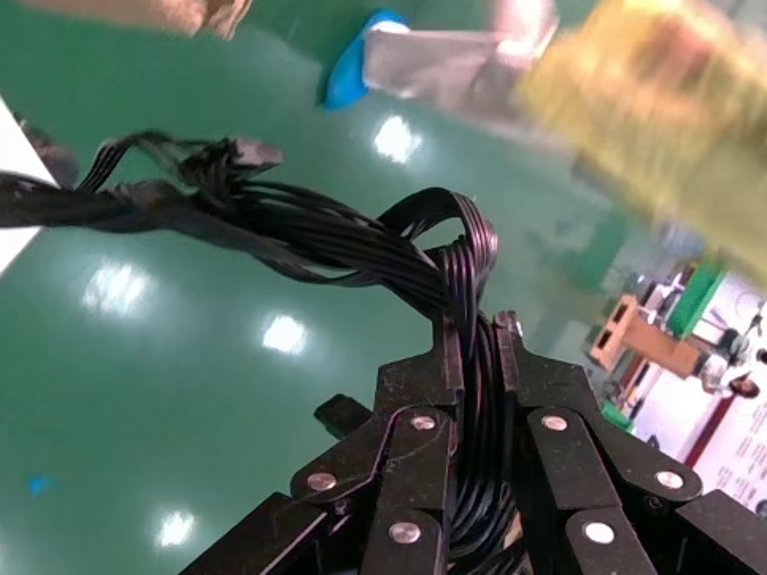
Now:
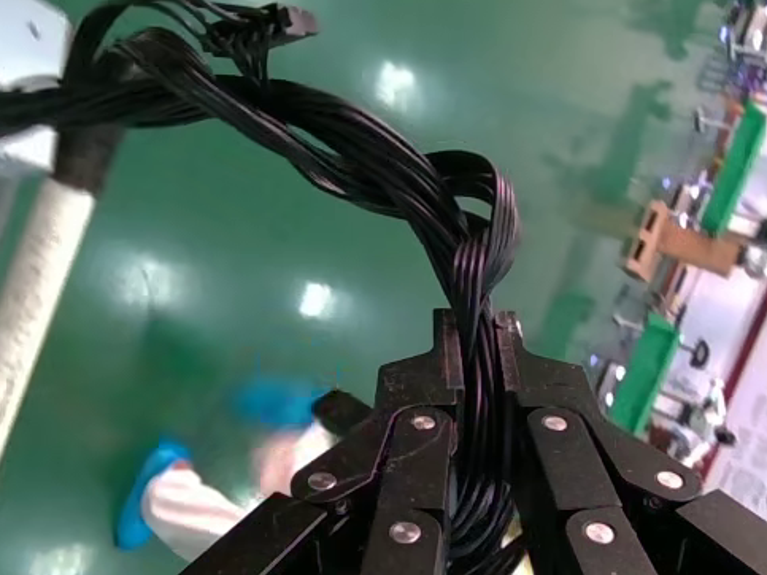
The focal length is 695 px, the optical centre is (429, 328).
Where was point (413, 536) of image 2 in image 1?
on the gripper
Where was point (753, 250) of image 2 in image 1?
[714, 357]
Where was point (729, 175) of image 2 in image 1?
[700, 283]
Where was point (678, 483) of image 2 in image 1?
on the gripper
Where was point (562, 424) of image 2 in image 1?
on the gripper
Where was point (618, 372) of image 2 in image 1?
hidden
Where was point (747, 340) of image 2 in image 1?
[697, 444]
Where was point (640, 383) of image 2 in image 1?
hidden
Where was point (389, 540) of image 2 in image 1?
on the gripper
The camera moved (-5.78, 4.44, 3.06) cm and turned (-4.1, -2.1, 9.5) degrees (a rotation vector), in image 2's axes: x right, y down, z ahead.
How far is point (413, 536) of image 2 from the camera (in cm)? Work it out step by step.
In image 1: it moves with the camera, so can't triangulate
Depth by eye: about 8.8 cm
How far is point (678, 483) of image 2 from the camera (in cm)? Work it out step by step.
In image 1: it moves with the camera, so can't triangulate
Depth by eye: about 10.0 cm
